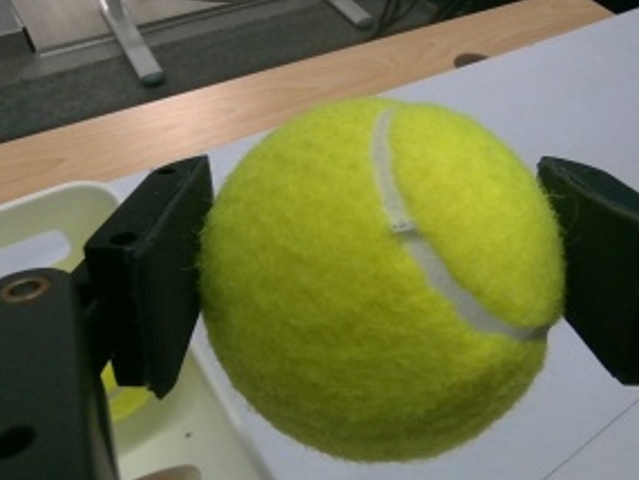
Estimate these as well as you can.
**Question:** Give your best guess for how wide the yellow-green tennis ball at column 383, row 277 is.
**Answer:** 6.5 centimetres

